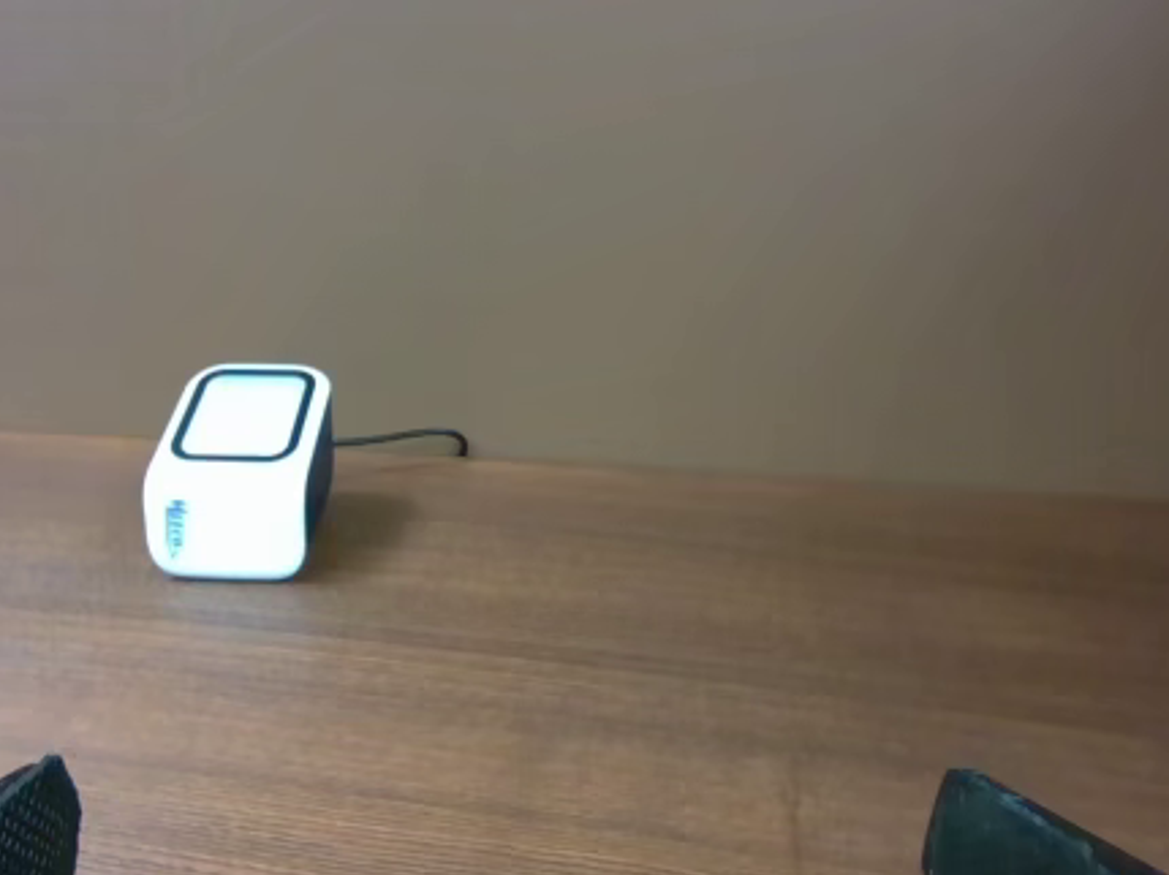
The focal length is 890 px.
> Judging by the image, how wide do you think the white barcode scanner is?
About 0.099 meters across.
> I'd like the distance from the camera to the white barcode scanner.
Depth: 0.476 meters.
